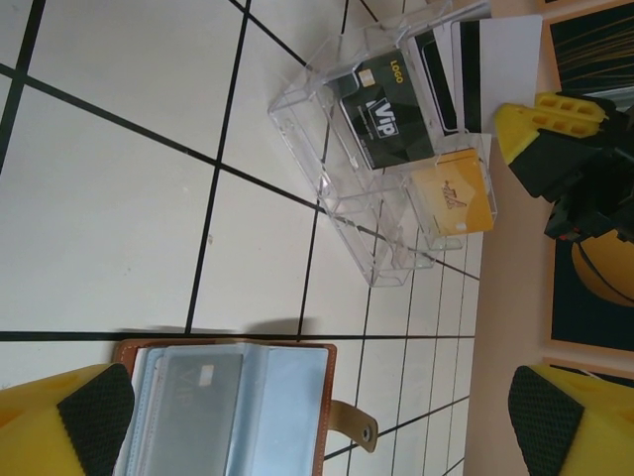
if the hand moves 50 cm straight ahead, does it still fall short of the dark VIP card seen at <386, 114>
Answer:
no
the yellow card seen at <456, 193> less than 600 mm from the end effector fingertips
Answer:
yes
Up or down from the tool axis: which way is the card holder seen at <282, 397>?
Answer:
down
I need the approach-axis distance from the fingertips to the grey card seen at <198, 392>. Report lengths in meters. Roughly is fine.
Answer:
0.08 m
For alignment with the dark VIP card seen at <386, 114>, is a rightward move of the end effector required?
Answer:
yes
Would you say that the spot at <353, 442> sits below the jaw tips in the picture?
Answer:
yes
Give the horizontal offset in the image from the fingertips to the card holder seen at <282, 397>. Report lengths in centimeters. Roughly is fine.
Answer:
2 cm left
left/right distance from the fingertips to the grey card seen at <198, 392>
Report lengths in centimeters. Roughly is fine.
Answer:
6 cm left
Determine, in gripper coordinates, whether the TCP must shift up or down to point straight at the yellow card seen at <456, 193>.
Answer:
down
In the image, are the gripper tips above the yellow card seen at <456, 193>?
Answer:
no
